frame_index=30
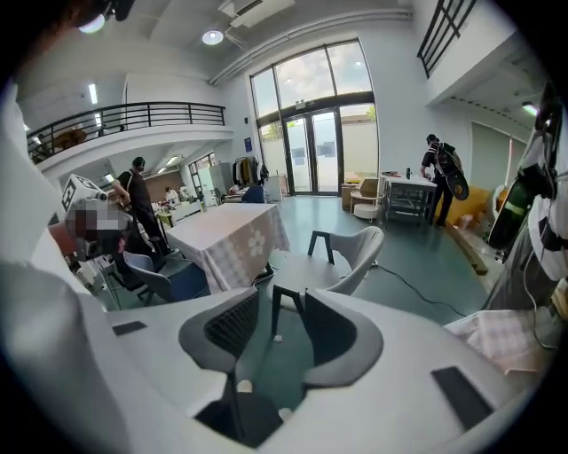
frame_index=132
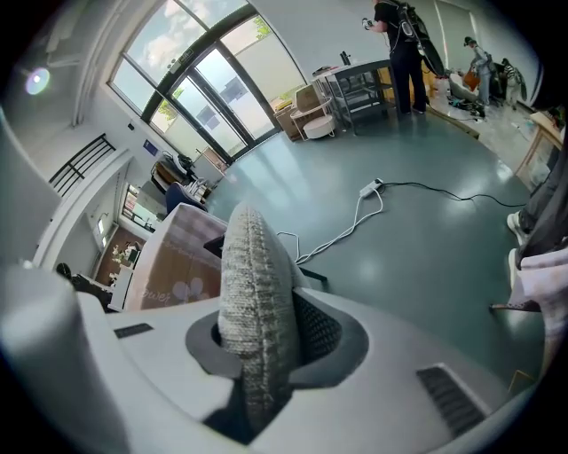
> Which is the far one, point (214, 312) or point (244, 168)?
point (244, 168)
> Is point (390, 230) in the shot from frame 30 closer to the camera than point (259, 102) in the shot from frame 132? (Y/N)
Y
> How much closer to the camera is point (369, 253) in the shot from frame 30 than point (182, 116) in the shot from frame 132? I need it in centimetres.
176.6 centimeters
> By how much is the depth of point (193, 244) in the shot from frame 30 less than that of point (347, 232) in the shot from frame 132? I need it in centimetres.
18.4 centimeters
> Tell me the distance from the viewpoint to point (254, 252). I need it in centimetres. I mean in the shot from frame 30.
91.5 centimeters
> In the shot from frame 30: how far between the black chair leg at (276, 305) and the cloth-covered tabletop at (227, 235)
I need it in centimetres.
43.9 centimeters
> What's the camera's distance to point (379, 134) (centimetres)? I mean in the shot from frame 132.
113.7 centimeters
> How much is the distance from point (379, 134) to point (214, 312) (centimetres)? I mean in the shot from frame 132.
189.5 centimeters
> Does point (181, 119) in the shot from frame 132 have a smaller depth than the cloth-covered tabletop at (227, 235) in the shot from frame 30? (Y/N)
N
